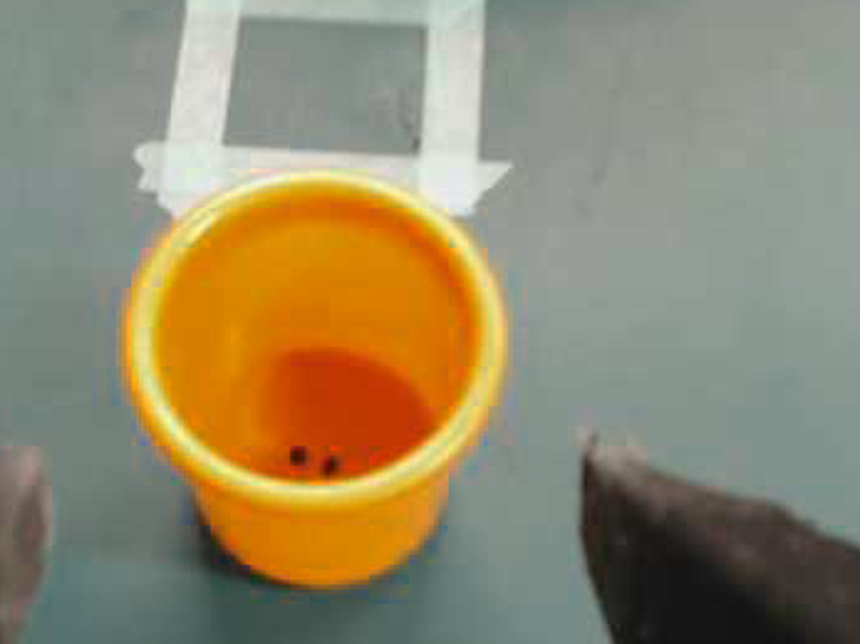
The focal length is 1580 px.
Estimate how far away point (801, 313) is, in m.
0.304
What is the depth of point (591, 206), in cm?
31.5
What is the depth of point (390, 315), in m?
0.278
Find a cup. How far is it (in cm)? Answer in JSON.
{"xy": [315, 320], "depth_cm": 28.7}
